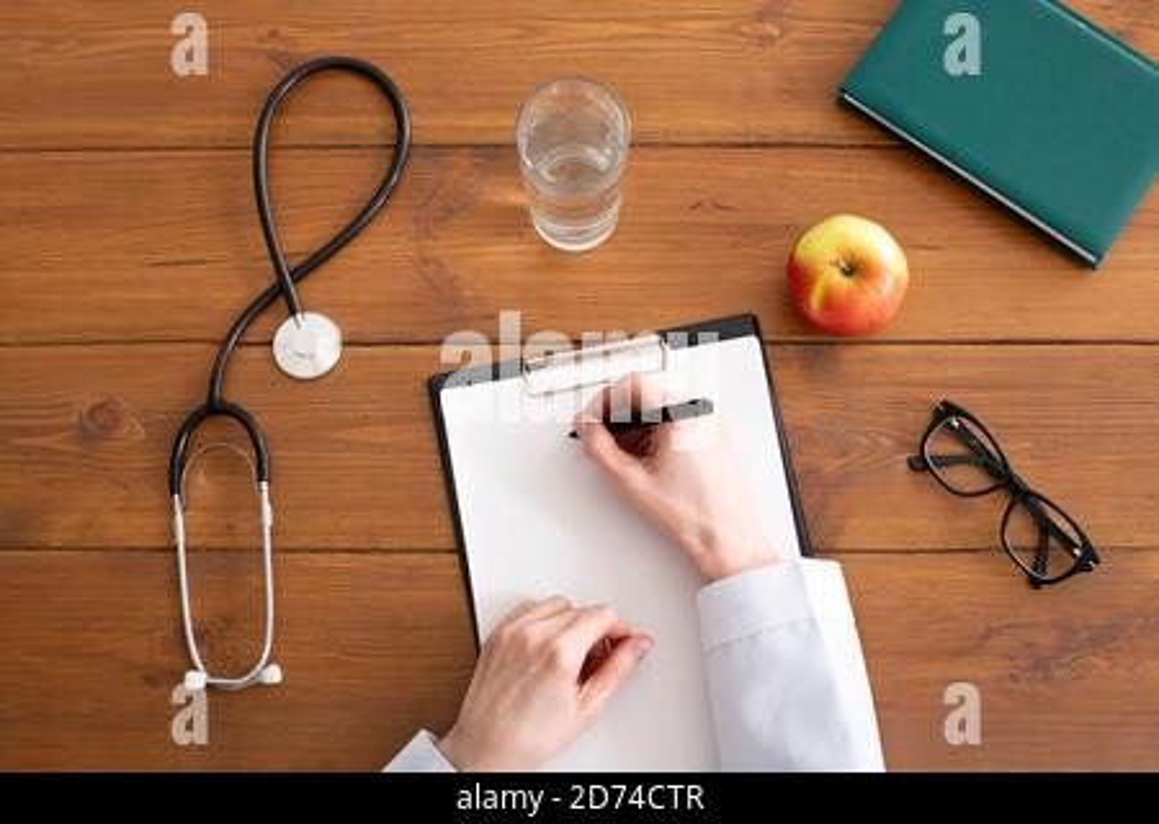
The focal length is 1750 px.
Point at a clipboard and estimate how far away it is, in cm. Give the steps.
Position in the image: (598, 511)
Opposite edges: (573, 351), (640, 768)
Apparent size = √((640 - 573)² + (768 - 351)²) = 422 px
True size ≈ 29.5 cm
Depth = focal length × true size / apparent size = 1750 × 29.5 / 422 = 122.3 cm
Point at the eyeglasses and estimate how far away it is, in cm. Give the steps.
Position in the image: (1026, 505)
Opposite edges: (931, 421), (1075, 572)
Apparent size = √((1075 - 931)² + (572 - 421)²) = 209 px
True size ≈ 14.5 cm
Depth = focal length × true size / apparent size = 1750 × 14.5 / 209 = 121.4 cm
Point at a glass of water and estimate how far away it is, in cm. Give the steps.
Position in the image: (573, 160)
Opposite edges: (570, 78), (575, 251)
Apparent size = √((575 - 570)² + (251 - 78)²) = 173 px
True size ≈ 12.3 cm
Depth = focal length × true size / apparent size = 1750 × 12.3 / 173 = 124.4 cm
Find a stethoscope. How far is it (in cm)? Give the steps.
Position in the image: (289, 351)
Opposite edges: (191, 691), (346, 57)
Apparent size = √((346 - 191)² + (691 - 57)²) = 653 px
True size ≈ 46.0 cm
Depth = focal length × true size / apparent size = 1750 × 46.0 / 653 = 123.3 cm
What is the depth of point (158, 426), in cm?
123.6
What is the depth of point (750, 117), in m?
1.270
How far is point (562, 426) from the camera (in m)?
1.224
